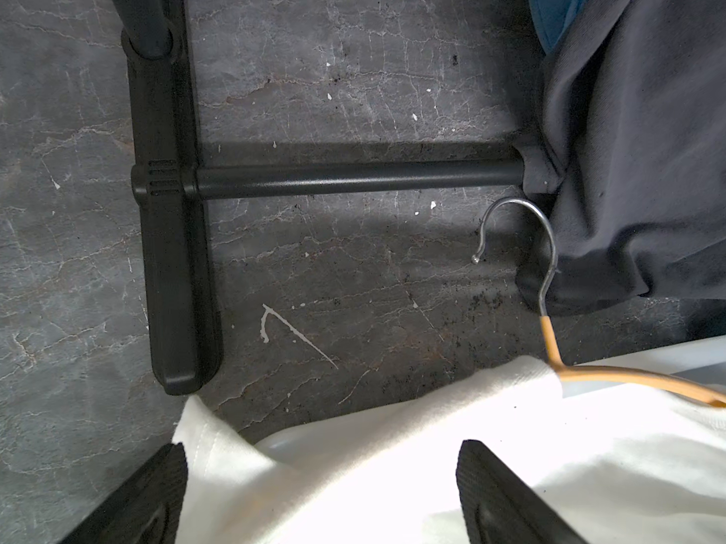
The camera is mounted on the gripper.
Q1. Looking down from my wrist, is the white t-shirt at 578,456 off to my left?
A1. No

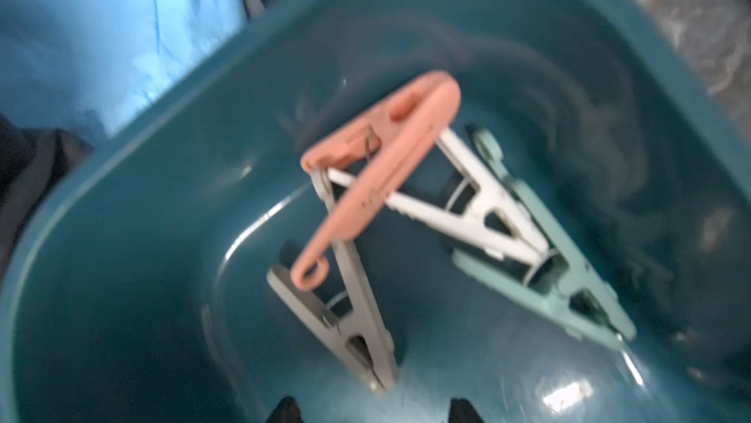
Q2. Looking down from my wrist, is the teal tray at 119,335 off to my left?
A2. Yes

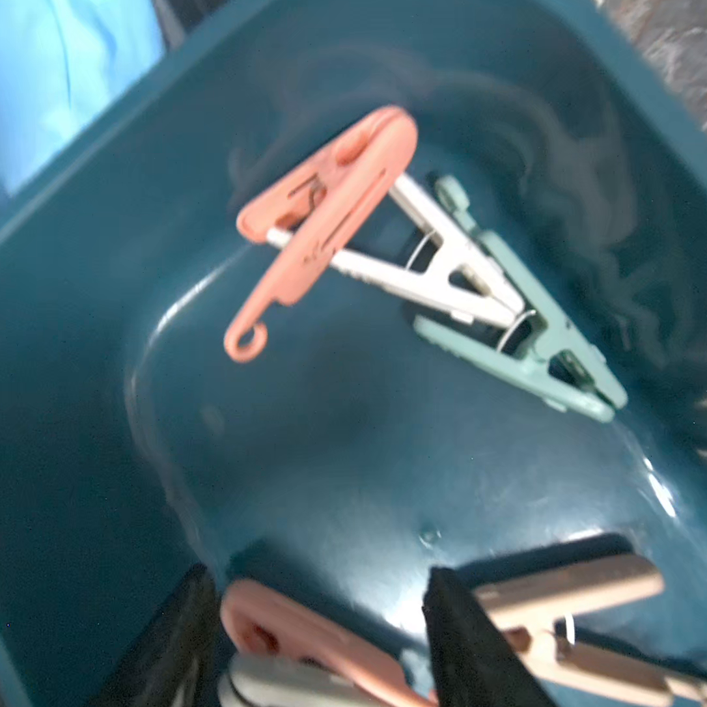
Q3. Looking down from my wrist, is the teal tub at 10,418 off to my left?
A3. Yes

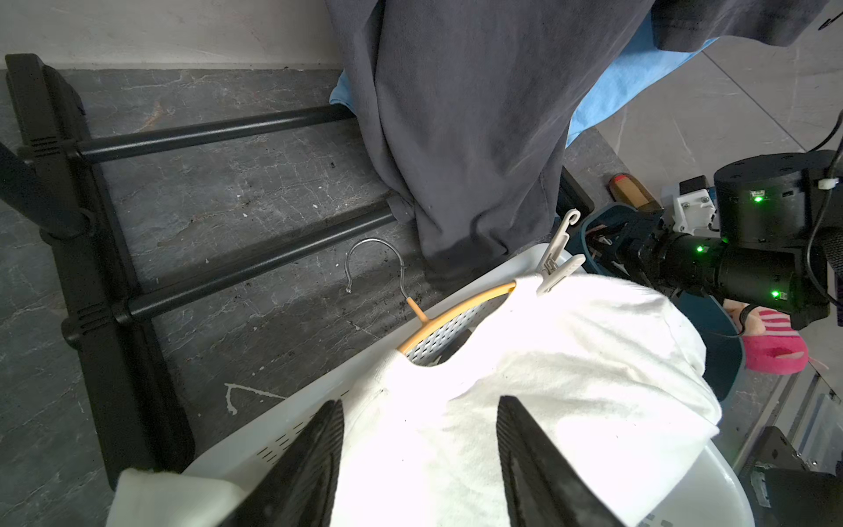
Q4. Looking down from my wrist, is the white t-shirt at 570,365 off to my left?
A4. No

